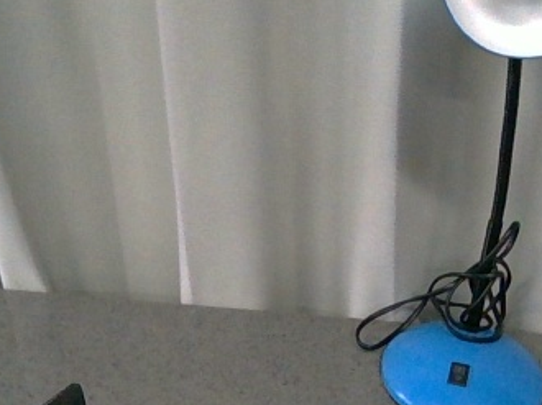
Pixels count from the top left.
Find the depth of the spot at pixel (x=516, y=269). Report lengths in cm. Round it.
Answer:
59
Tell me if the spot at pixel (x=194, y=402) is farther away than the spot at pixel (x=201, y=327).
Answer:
no
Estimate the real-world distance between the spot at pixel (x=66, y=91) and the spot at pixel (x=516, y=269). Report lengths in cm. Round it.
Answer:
44
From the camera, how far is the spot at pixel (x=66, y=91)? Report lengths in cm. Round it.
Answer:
61
